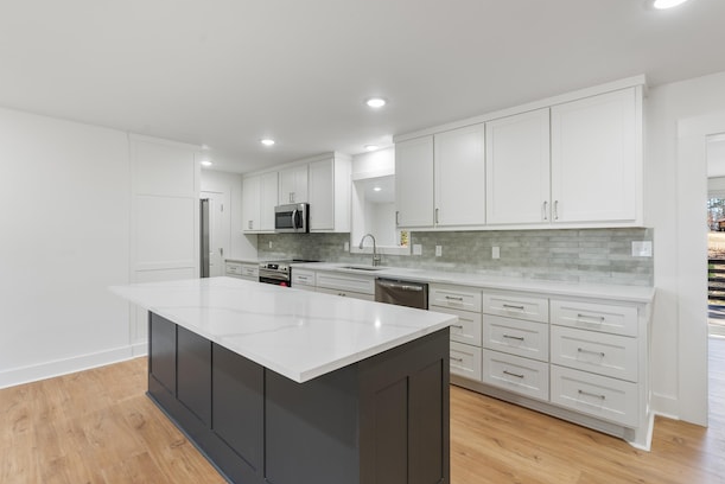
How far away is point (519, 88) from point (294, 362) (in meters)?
2.46

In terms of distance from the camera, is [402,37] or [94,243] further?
[94,243]

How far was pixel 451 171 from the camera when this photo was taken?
10.7ft

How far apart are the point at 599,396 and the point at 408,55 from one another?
7.88 feet

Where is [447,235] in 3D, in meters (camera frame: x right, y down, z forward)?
(0.88, -0.07, 3.70)

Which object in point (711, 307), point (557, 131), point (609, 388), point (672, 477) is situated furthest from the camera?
point (711, 307)

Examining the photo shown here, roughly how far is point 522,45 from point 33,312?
4281 millimetres

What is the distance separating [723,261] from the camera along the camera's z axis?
4921 millimetres

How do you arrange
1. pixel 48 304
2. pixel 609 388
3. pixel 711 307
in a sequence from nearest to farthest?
pixel 609 388 < pixel 48 304 < pixel 711 307

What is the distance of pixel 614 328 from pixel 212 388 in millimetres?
2392

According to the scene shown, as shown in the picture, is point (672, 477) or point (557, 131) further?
point (557, 131)

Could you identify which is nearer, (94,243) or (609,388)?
(609,388)

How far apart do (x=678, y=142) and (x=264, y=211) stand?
4.80 m

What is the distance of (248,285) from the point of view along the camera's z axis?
2.55 metres

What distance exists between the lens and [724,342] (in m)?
4.04

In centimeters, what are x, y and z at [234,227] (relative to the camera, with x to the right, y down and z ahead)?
(-214, -25, 593)

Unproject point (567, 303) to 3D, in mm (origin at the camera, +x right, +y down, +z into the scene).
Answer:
(1352, 404, 2360)

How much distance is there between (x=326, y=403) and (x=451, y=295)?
1.88 metres

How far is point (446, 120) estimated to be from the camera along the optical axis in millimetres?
3223

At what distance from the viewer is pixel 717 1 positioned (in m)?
1.64

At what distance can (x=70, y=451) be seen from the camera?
2.07 meters

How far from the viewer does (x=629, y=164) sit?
7.69ft

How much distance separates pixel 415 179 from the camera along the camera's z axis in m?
3.52
